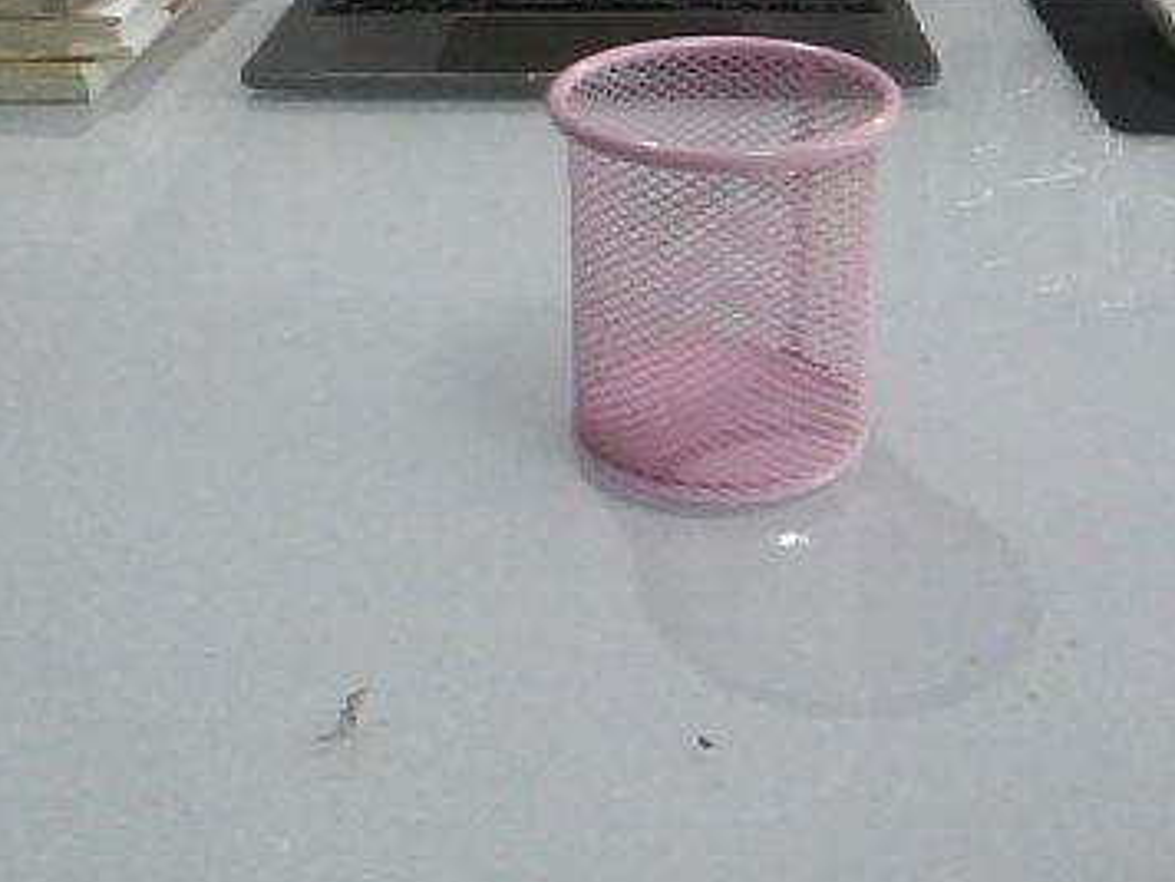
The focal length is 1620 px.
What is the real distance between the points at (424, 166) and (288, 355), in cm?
15.3
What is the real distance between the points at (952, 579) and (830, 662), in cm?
4.4
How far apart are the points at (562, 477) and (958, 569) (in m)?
0.106
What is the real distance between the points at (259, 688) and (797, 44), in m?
0.216
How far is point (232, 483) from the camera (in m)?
0.423
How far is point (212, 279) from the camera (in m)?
0.535
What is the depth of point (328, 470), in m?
0.430
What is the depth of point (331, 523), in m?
0.409
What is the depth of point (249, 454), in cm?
43.9
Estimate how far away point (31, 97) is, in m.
0.693
